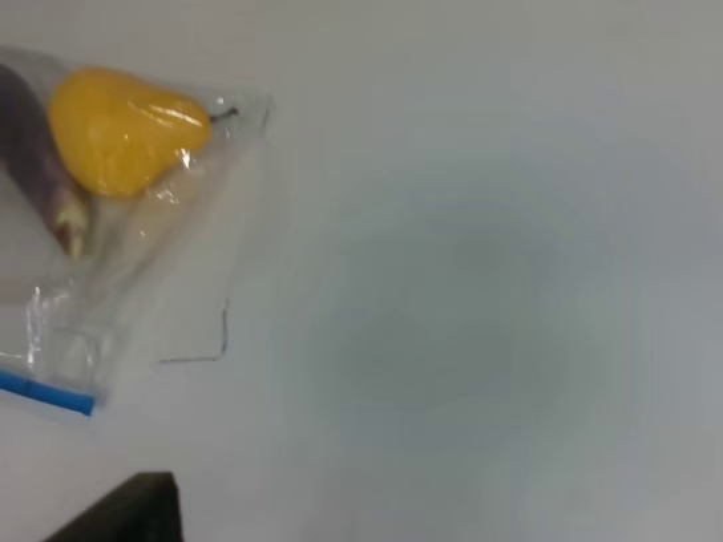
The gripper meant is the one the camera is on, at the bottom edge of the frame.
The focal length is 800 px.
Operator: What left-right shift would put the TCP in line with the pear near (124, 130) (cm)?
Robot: left: 18.1 centimetres
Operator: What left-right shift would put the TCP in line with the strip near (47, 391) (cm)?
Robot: left: 20.6 centimetres
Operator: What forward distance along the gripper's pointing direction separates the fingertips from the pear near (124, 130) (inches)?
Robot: 15.4 inches
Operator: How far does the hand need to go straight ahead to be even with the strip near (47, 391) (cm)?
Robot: 29.1 centimetres
